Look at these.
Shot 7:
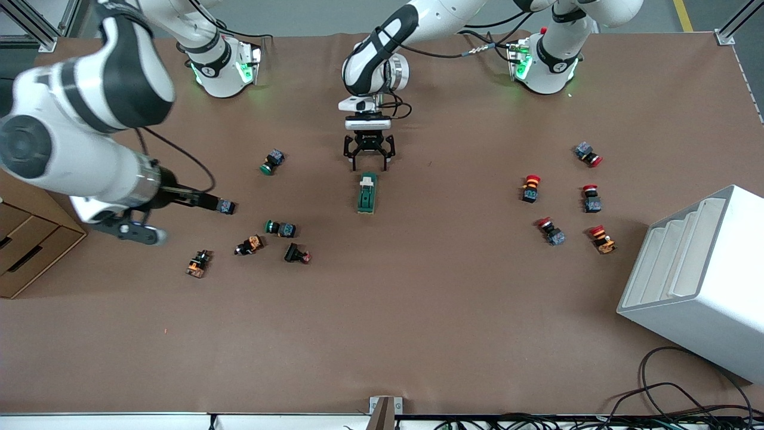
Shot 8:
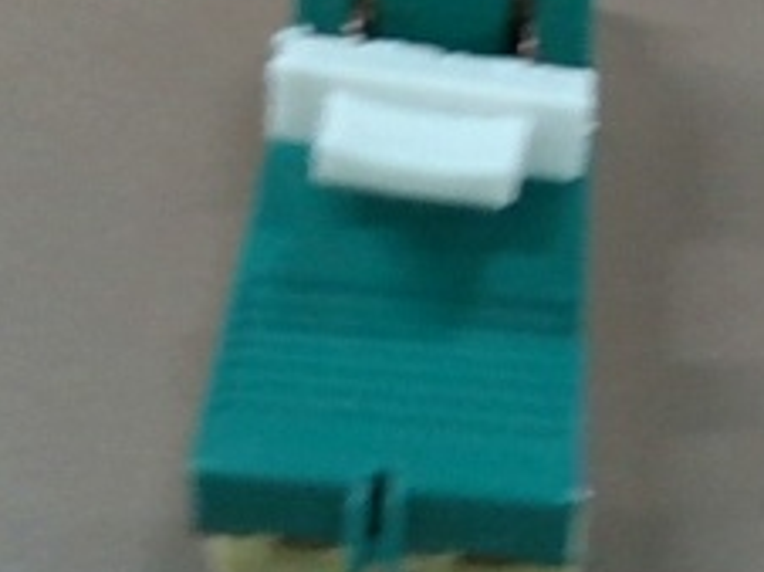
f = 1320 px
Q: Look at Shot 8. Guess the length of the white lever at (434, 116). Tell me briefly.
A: Looks like 3.8 cm.
